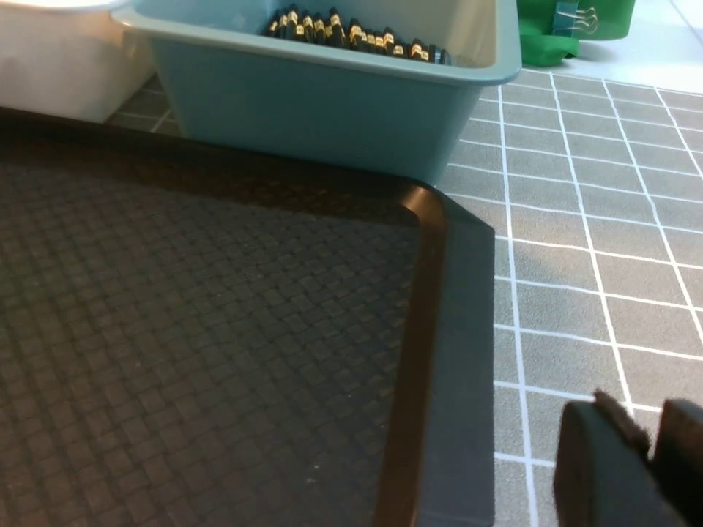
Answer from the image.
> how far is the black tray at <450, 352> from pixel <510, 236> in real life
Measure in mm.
148
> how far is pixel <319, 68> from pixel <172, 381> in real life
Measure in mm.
189
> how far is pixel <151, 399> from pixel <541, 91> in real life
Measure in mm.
443
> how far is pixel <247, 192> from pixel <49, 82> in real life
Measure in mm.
148
